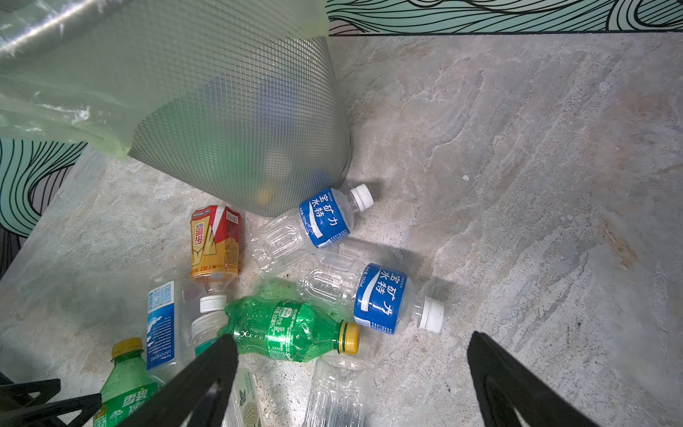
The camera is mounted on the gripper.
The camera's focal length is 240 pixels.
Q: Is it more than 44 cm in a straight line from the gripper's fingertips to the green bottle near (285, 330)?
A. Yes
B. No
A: B
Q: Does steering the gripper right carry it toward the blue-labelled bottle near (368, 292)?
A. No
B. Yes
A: B
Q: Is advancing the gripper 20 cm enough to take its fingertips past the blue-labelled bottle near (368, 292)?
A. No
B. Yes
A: B
